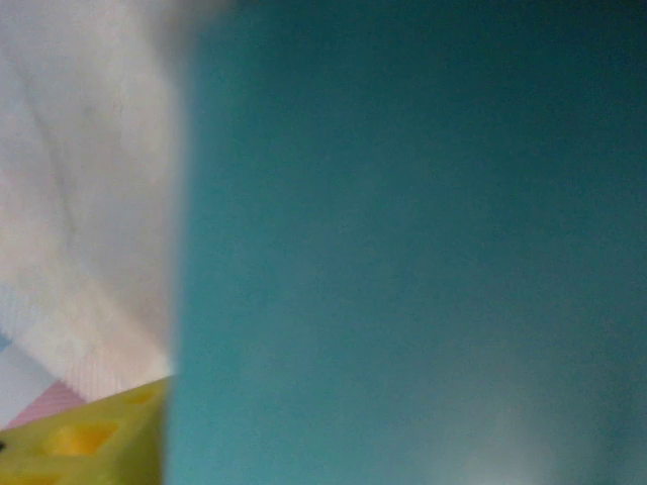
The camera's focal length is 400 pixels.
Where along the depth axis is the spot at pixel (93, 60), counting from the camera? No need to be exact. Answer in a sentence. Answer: Relative to the camera, the spot at pixel (93, 60) sits at a depth of 19 centimetres.
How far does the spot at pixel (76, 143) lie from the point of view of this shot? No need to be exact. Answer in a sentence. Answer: The camera sees the spot at pixel (76, 143) at a depth of 23 centimetres.
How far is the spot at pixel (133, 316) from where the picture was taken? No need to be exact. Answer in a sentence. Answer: In this image, the depth of the spot at pixel (133, 316) is roughly 33 centimetres.
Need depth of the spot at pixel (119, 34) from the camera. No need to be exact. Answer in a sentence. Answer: Relative to the camera, the spot at pixel (119, 34) sits at a depth of 18 centimetres.
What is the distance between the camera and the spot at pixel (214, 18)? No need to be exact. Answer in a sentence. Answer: From the viewpoint of this photo, the spot at pixel (214, 18) is 15 centimetres away.
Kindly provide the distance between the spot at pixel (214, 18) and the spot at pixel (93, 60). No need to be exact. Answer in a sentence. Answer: The actual distance between the spot at pixel (214, 18) and the spot at pixel (93, 60) is close to 8 centimetres.
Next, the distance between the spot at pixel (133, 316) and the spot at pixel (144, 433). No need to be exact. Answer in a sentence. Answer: distance from the spot at pixel (133, 316) to the spot at pixel (144, 433) is roughly 30 centimetres
